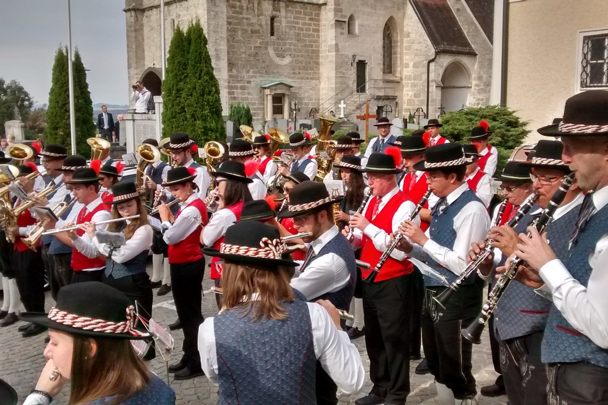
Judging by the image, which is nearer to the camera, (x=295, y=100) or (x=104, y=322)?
(x=104, y=322)

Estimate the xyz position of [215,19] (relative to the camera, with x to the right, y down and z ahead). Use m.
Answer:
(-4.63, -9.58, 30.69)

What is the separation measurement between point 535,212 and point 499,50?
1033 centimetres

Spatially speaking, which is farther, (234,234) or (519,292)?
(519,292)

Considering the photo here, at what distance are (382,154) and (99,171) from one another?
156 inches

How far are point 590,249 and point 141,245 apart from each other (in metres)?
4.04

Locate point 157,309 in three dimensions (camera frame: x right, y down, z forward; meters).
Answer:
(-2.08, 1.53, 8.36)

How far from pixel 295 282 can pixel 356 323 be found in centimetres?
358

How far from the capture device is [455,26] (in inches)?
1515

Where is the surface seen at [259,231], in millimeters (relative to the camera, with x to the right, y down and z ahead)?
(-229, 151, 3035)

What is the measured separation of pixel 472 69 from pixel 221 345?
125 ft

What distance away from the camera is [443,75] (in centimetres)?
3912

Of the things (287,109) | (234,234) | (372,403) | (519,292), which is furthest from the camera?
(287,109)

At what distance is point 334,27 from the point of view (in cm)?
3438

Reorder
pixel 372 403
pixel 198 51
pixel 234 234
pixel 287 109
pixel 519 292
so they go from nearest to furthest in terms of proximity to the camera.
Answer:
1. pixel 234 234
2. pixel 519 292
3. pixel 372 403
4. pixel 198 51
5. pixel 287 109

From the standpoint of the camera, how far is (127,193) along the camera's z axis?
5.68 m

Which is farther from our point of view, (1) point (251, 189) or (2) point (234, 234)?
(1) point (251, 189)

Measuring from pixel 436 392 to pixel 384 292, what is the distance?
1218 millimetres

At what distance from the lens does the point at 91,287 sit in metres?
2.44

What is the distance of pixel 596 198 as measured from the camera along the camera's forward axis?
2.77 metres

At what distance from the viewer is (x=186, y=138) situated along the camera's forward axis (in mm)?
9008

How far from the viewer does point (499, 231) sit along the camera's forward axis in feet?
10.9

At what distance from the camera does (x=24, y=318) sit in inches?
108
